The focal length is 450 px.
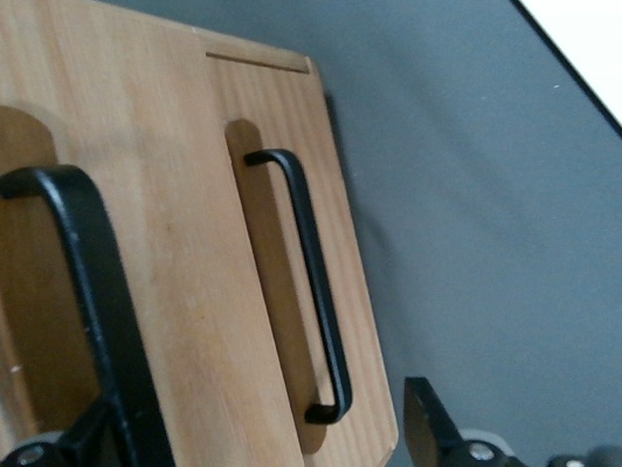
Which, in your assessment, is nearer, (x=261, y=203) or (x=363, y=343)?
(x=261, y=203)

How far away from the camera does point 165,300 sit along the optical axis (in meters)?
0.190

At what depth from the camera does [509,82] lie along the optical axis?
0.301 m

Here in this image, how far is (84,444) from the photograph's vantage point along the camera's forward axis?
105 mm

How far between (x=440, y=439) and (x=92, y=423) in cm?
8.5

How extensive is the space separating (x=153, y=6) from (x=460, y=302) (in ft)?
1.305

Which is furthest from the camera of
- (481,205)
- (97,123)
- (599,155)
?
(481,205)

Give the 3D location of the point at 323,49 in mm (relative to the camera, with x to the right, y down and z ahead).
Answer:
(10, -148, 361)

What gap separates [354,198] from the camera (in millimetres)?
377

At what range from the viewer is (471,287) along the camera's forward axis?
34.5 centimetres

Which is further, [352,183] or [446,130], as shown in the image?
[352,183]

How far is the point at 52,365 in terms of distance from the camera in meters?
0.143

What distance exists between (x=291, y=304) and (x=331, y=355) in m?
0.038

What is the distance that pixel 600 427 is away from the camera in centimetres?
32.1

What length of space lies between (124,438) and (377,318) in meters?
0.294

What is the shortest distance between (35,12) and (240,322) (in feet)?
0.520

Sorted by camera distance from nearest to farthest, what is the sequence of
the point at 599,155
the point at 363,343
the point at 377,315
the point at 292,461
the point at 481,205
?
1. the point at 292,461
2. the point at 599,155
3. the point at 481,205
4. the point at 363,343
5. the point at 377,315

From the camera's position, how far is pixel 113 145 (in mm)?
180

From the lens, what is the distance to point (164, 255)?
0.195 m

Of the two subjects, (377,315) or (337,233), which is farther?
(377,315)

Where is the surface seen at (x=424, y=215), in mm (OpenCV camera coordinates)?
(88, -14, 350)

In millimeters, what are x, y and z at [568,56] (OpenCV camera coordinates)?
(158, -108, 279)

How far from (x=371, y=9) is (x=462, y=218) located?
0.556ft
